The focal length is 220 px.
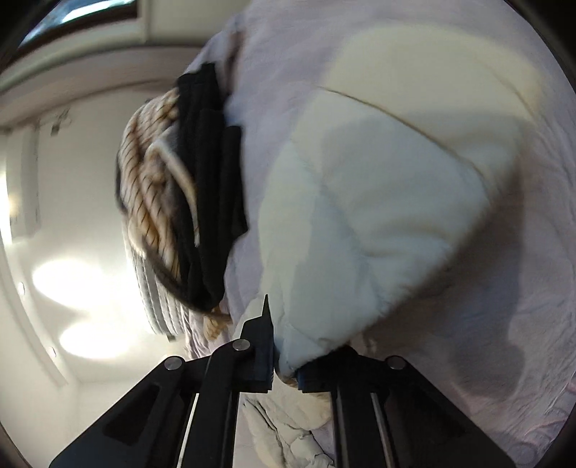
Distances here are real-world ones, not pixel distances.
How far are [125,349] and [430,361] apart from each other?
2.514m

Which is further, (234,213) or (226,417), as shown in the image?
(234,213)

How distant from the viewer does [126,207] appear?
15.06 inches

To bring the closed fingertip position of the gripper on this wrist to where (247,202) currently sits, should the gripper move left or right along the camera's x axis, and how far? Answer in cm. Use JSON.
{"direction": "left", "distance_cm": 4.9}

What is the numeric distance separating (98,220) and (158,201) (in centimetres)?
151.6

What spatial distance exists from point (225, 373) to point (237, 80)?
30.7 cm

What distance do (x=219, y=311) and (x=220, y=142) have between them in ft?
1.090

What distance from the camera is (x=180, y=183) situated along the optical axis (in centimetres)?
29.9

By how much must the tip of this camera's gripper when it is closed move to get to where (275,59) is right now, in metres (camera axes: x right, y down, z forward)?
(-0.009, -0.204, 0.019)

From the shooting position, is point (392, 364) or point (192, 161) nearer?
point (392, 364)

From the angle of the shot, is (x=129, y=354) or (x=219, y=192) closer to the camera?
(x=219, y=192)

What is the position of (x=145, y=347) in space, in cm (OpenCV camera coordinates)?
(-139.9, 100.9, 175.5)

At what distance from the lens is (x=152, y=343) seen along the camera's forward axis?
177.8cm

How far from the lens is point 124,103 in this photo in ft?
3.335

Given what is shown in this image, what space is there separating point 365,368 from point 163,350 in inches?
94.21

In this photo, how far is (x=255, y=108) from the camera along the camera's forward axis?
0.209 meters

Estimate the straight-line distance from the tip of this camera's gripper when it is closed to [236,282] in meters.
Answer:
0.216

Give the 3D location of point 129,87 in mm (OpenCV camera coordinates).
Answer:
(-1072, -1098, 944)

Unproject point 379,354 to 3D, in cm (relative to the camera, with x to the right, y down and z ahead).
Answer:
(5.7, 6.4, 11.3)

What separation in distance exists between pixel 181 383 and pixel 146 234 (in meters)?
0.399

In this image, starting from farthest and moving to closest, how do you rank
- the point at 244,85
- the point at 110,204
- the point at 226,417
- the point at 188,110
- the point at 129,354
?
the point at 129,354, the point at 110,204, the point at 188,110, the point at 244,85, the point at 226,417

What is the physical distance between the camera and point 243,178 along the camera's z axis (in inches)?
10.84

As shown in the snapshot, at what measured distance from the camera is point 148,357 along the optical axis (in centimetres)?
179.8

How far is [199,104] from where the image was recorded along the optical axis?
0.252m

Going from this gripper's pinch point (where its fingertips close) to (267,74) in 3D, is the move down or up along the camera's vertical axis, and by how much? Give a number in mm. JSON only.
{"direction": "up", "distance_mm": 203}

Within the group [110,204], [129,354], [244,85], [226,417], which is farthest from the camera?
[129,354]

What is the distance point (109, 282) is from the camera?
144.9 centimetres
